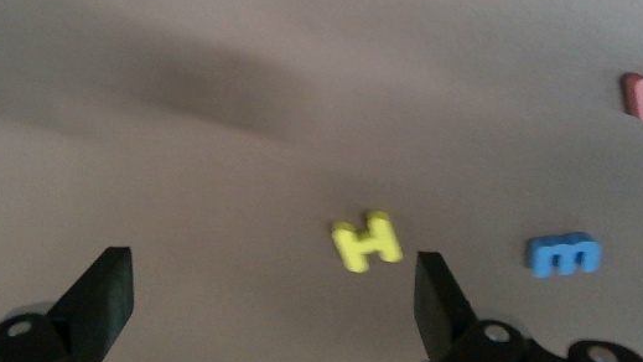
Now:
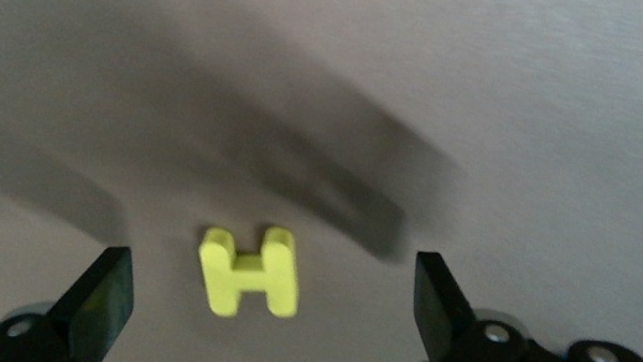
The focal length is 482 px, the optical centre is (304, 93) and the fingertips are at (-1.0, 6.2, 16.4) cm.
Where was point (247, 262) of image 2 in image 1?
[363, 235]
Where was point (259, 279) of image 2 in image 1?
[373, 243]
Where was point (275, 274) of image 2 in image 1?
[382, 238]
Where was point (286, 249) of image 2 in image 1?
[387, 222]
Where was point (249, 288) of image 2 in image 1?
[366, 250]
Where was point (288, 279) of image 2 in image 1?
[391, 239]
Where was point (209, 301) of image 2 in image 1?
[346, 265]
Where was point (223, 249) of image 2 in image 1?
[347, 232]
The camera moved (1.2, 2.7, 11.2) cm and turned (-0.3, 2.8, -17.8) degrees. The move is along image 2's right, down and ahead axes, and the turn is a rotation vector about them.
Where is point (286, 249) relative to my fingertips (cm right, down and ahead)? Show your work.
Same point in image 1: (387, 222)
Lens distortion: small, but the parallax is too slight for a reliable depth
Depth ~ 15.2 cm
Right of the camera = (x - centre x) * depth / focal length = (286 - 304) * 15.2 / 482 = -0.6 cm
Down from the camera = (y - centre y) * depth / focal length = (249 - 93) * 15.2 / 482 = 4.9 cm
From the fingertips = (right, down, depth) - fingertips = (-0.6, 4.9, 15.2) - (-1.0, 6.2, 16.4) = (0.4, -1.3, -1.2) cm
Between the fingers? maybe
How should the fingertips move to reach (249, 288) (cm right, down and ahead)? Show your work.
Same point in image 1: (366, 250)
Lens distortion: small
Corrected for the turn = (366, 250) rotated by (0.3, -2.8, 17.8) degrees = (292, 255)
Parallax in x = 292 - 249 = 43 px
Pixels from centre = 292 - 304 = -12 px
Depth = (focal length * move right - pixels from centre * move ahead) / parallax = (482 * 1.2 - (-12) * 11.2) / 43 = (578.4 - (-134.4)) / 43 = 712.8 / 43 = 16.6 cm
Right of the camera = (x - centre x) * depth / focal length = (249 - 304) * 16.6 / 482 = -1.9 cm
Down from the camera = (y - centre y) * depth / focal length = (288 - 93) * 16.6 / 482 = 6.7 cm
From the fingertips = (right, down, depth) - fingertips = (-1.9, 6.7, 16.6) - (-1.0, 6.2, 16.4) = (-0.9, 0.5, 0.2) cm
Between the fingers? yes
